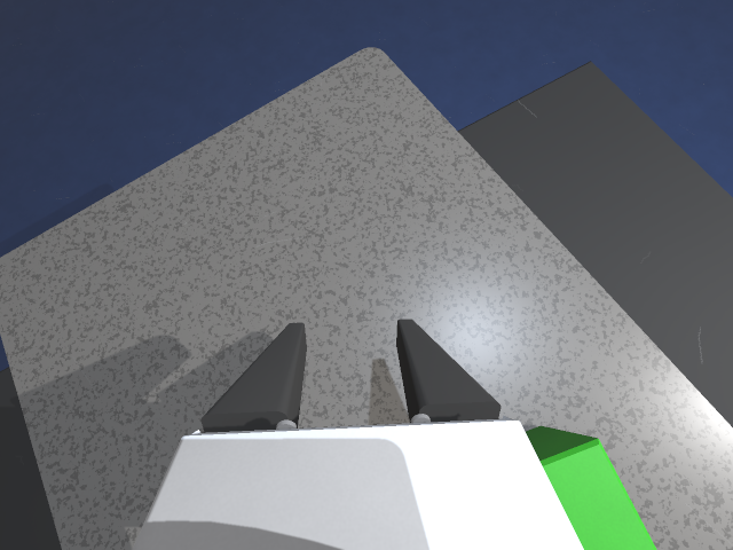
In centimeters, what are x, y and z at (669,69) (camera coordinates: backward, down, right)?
(-95.0, -52.7, 77.7)

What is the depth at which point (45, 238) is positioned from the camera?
237mm

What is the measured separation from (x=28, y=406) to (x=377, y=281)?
0.670 feet

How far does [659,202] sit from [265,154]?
23.6 cm

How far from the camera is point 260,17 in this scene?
3.743ft

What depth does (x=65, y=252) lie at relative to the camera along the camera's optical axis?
23.2cm

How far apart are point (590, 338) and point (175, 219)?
9.72 inches

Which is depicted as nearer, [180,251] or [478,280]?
[478,280]

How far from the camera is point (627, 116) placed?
22.6 cm

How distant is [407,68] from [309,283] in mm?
1012

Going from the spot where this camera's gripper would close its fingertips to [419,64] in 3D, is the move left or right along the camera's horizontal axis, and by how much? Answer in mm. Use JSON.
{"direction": "right", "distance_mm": 154}

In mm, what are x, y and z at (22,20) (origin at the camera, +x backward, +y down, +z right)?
(-1239, -853, -1153)

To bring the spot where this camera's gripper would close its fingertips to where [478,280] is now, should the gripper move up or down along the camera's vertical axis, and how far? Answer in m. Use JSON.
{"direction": "up", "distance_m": 0.020}

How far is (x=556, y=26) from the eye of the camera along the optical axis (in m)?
1.025

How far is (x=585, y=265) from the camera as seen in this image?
200mm

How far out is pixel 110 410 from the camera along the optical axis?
0.199 m

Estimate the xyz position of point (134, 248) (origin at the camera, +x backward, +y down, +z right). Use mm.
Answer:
(-229, -17, -143)

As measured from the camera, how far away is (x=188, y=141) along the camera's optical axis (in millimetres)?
1018

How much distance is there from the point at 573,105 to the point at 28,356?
35.9 centimetres

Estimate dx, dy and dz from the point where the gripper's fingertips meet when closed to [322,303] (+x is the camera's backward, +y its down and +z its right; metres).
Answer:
(-0.063, -0.007, -0.019)

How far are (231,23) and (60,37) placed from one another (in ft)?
1.891

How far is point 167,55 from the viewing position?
3.697ft

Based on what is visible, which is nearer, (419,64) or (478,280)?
(478,280)

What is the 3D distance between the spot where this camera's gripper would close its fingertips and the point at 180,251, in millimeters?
140
